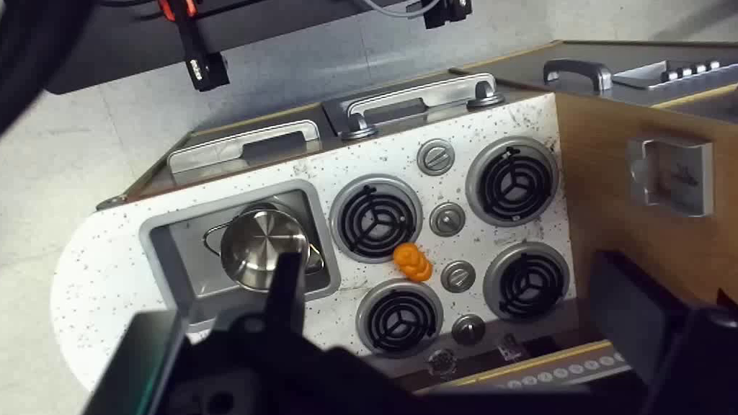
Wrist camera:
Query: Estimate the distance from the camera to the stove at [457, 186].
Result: It's about 758 mm away.
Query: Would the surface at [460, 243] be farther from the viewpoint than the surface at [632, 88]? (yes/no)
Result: Yes.
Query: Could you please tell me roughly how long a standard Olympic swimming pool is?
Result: About 50 metres
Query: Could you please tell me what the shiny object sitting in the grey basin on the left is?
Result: A metal pot
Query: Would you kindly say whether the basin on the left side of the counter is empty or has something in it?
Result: It has something in it.
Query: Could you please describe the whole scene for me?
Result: This is a view from above of what looks like a toy kitchen with a speckled white countertop. It has a grey sink on the left and four black coil burners with grey knobs between them, and a small orange object lies near the burners. Dark gripper parts show along the bottom edge, and a pale floor is visible around the kitchen.
